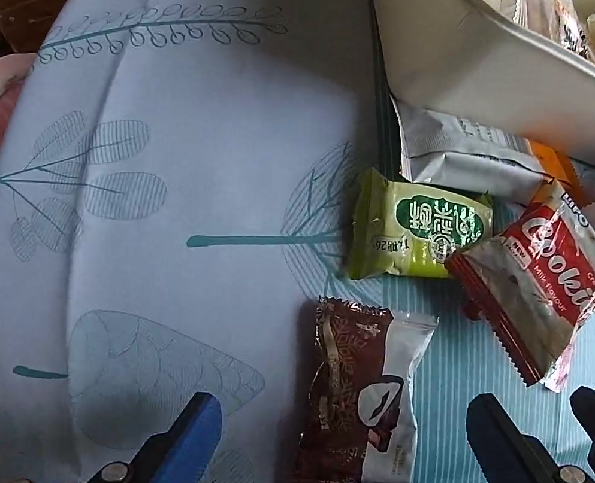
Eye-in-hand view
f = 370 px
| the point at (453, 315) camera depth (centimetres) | 16 |
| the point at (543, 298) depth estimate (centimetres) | 13 |
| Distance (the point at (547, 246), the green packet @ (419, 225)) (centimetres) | 6 |
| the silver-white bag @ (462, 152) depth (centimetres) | 15 |
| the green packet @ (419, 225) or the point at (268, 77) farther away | point at (268, 77) |
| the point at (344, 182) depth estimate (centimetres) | 17 |
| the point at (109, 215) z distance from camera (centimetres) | 15 |
